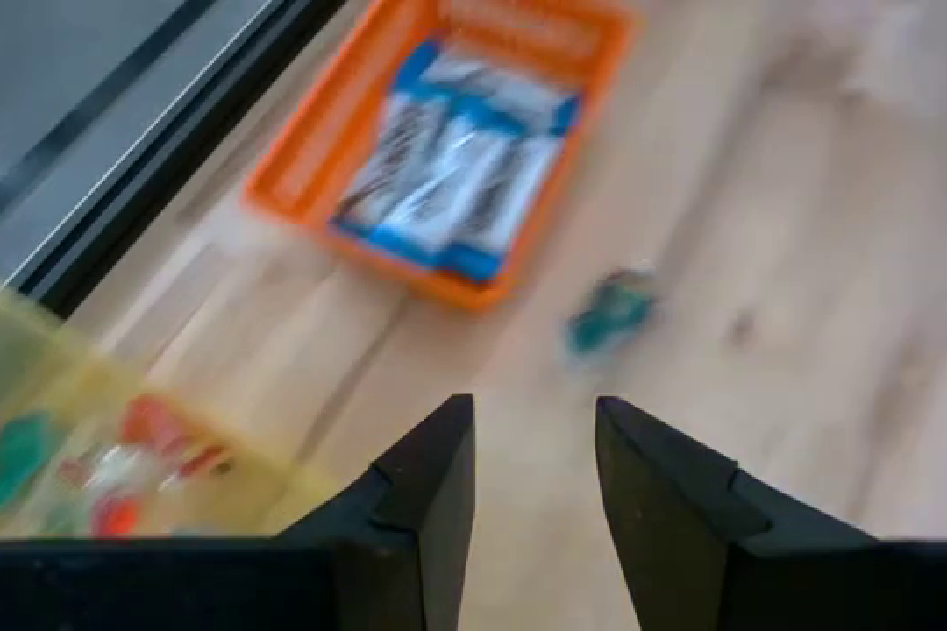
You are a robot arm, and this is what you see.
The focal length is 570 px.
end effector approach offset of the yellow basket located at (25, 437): 0.116 m
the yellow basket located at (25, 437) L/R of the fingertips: Left
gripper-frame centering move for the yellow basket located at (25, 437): 0.211 m left; 0.076 m down
